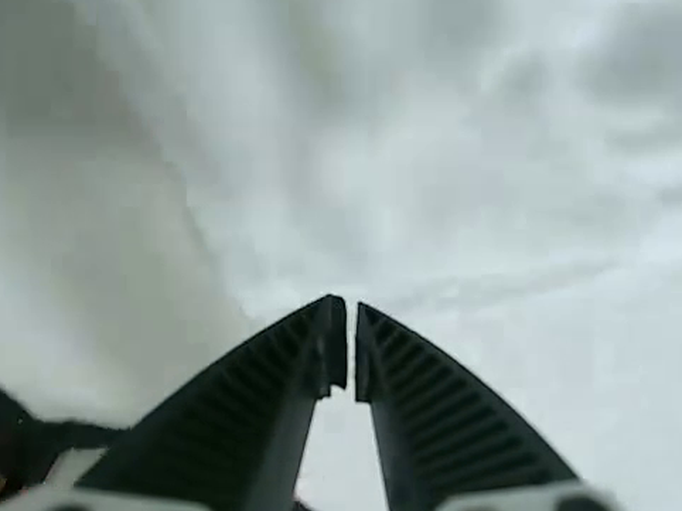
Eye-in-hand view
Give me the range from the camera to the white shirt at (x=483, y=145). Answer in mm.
138 millimeters.
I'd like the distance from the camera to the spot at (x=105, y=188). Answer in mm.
Close to 165 millimeters.
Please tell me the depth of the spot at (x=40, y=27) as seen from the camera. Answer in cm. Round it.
I'd estimate 14 centimeters.
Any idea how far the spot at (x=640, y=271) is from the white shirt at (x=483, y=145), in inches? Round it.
It comes to 2 inches.
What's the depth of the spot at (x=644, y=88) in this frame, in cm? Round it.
It's 12 centimeters away.
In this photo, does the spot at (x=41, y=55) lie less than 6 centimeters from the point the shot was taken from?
Nope.
